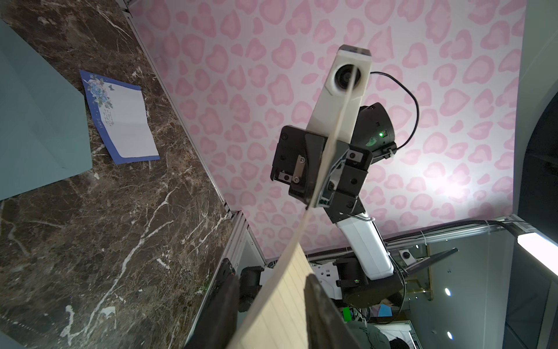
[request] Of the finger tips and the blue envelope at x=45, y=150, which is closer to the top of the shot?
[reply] the blue envelope at x=45, y=150
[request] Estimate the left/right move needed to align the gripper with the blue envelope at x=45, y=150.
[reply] left 33.0 centimetres
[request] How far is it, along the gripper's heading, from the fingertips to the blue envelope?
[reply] 20.5 centimetres
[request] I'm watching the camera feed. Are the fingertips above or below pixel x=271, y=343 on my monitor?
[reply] above
